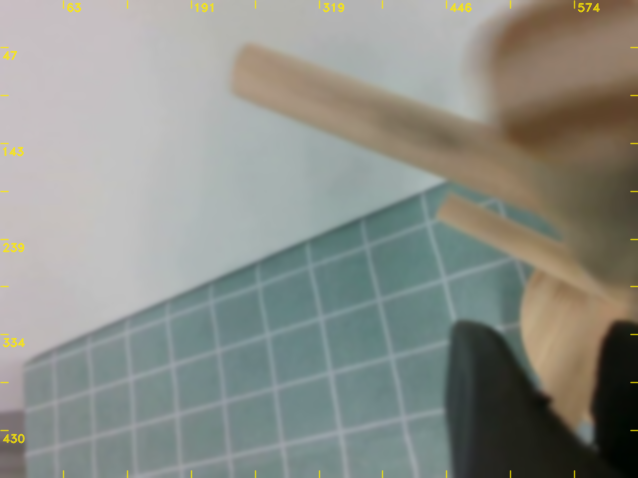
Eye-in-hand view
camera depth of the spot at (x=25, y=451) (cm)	59.9
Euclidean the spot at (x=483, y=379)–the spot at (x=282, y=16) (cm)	21.1
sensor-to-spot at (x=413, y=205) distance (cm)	44.0
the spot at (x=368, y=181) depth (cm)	41.1
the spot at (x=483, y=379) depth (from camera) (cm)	8.9
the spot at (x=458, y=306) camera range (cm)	40.2
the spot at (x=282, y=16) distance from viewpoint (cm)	26.2
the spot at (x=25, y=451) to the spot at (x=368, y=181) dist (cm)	44.5
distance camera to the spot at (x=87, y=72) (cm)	27.2
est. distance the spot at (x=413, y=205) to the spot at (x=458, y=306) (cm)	8.2
